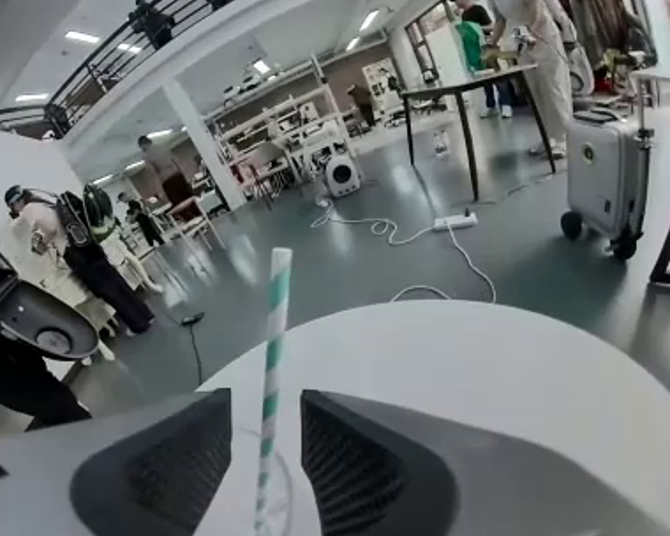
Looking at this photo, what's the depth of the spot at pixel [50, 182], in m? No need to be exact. Its depth is about 1.72 metres.
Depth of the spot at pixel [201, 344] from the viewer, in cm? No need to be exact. Looks like 153 centimetres.
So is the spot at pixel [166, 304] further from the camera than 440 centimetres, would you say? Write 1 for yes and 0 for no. 0
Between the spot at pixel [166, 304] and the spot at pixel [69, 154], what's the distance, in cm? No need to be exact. Somewhere around 421 centimetres.
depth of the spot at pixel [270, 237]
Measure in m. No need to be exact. I'd estimate 2.62 metres.
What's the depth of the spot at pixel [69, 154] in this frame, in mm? 3164 millimetres.
